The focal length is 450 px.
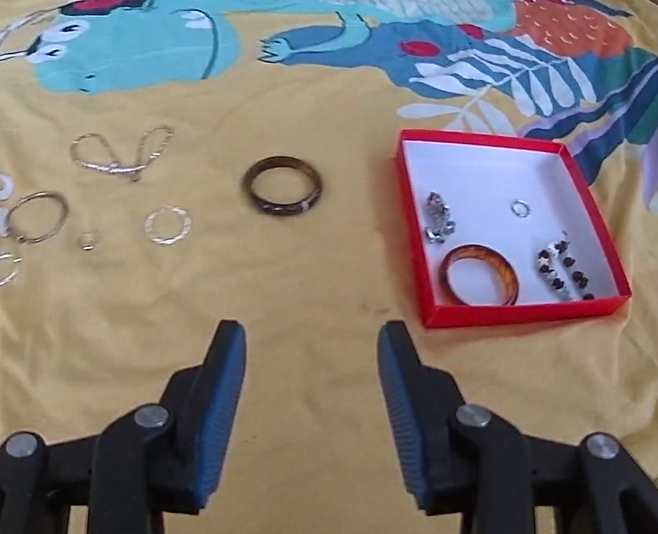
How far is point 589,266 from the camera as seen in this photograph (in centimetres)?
39.2

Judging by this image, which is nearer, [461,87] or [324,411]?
[324,411]

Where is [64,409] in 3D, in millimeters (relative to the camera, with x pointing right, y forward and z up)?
(-187, 268, -108)

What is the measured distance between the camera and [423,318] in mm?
349

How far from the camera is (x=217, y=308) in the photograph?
0.340 m

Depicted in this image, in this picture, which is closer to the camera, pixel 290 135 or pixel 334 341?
pixel 334 341

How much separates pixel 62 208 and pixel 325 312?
0.911 ft

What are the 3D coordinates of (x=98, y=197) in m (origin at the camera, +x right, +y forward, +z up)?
(-0.228, 0.394, 0.064)

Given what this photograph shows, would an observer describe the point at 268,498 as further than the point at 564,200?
No

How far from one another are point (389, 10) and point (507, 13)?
0.259 meters

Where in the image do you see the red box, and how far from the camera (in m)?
(555, 208), 0.442 m

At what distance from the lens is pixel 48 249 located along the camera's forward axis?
0.353m

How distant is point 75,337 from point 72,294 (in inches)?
1.71

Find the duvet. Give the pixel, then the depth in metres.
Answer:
(319,380), 0.315 metres

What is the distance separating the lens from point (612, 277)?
0.374 m

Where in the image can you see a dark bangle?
[283,183]

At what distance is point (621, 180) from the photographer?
18.34 inches

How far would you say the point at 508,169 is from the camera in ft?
1.535

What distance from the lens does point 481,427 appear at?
0.077 m

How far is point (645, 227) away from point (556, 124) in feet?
0.630
